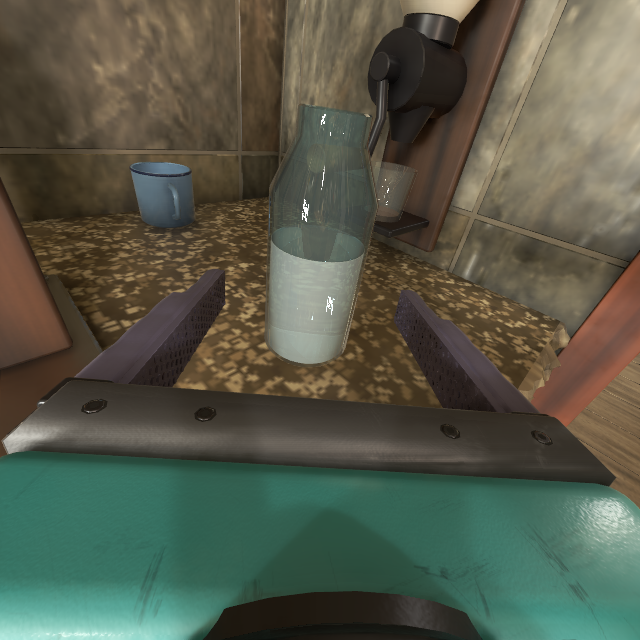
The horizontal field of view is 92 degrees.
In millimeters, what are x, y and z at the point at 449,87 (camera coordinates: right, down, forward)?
(151, -271, 356)

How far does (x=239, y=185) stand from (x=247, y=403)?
0.659 meters

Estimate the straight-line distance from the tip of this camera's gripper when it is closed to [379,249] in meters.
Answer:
0.355

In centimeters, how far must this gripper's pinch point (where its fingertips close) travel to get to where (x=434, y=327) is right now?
8.4

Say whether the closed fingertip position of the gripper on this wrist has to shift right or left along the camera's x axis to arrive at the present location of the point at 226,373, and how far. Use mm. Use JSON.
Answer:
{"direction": "left", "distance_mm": 74}

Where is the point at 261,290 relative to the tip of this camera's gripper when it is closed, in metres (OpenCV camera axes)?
(-0.066, -0.020, 0.162)

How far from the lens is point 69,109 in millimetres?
411

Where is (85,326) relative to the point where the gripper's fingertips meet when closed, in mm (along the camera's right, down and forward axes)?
(-197, 22, 56)

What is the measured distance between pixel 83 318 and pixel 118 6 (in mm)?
426

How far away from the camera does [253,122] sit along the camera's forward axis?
0.594 m

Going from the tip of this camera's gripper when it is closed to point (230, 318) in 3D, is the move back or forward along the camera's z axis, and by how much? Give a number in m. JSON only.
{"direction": "forward", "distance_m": 0.109}

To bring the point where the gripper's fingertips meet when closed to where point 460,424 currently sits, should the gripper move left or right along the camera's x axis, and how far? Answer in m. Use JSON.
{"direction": "right", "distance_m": 0.040}

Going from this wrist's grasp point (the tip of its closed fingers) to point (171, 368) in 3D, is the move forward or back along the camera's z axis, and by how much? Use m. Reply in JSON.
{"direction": "back", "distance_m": 0.084}

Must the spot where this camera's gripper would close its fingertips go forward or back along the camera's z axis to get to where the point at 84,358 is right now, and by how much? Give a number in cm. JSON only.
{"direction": "forward", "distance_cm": 2.6}

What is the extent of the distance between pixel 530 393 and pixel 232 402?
31.3cm

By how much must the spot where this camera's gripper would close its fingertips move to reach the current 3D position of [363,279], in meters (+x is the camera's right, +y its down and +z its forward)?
(0.066, -0.041, 0.221)

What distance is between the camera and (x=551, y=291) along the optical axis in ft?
1.316

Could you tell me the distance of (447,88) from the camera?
354 millimetres

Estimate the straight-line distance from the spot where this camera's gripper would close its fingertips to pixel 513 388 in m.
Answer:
0.128

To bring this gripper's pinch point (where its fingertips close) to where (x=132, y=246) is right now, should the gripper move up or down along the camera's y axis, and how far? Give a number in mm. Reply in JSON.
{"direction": "up", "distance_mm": 85}
